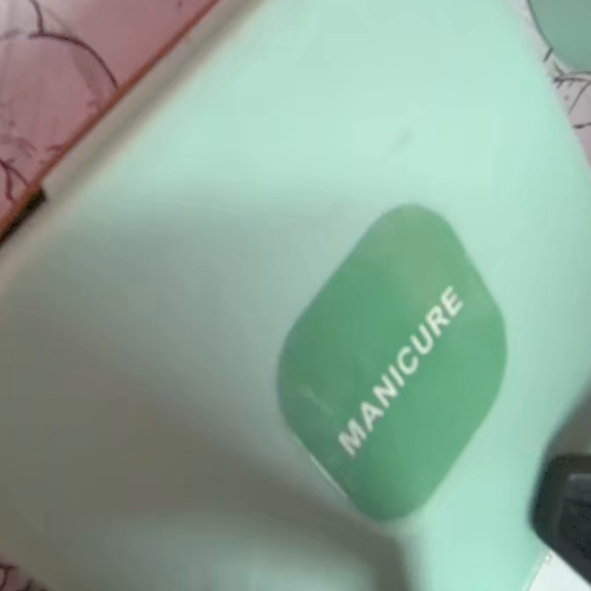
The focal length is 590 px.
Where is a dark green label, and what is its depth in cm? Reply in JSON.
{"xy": [393, 359], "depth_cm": 8.5}
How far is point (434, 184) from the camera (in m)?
0.09
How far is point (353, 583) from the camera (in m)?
0.09
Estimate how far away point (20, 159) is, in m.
0.09
